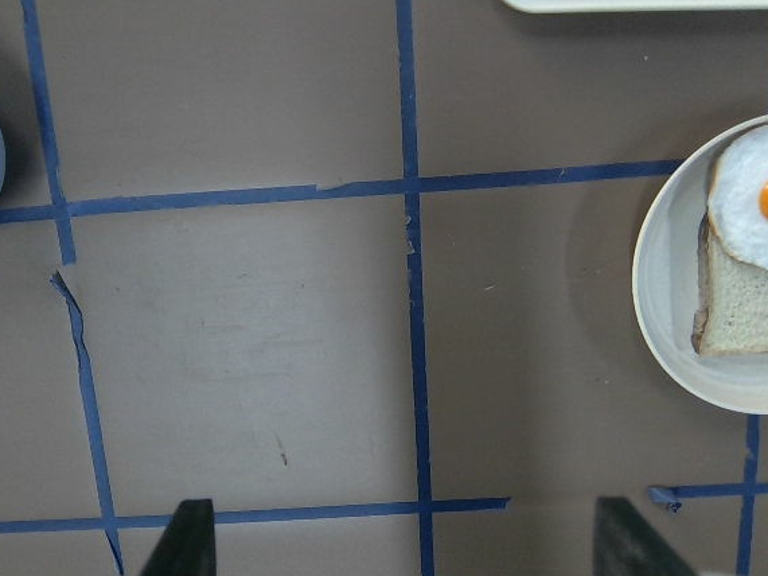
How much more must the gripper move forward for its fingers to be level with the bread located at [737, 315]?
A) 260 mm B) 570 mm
A
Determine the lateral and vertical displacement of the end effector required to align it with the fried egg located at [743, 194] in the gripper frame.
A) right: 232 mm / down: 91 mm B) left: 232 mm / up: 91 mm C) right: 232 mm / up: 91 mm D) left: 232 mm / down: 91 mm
C
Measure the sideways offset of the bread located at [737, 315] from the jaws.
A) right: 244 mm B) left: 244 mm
A
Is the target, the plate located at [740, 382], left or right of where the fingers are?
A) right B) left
A
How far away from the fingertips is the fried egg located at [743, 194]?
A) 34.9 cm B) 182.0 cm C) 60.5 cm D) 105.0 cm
A
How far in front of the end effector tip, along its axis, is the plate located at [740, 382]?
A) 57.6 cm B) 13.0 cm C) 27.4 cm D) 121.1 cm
C
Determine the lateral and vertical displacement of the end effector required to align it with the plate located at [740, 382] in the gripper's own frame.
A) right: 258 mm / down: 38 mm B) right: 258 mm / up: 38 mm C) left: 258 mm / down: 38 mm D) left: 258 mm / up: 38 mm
A
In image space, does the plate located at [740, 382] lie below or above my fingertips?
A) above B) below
A
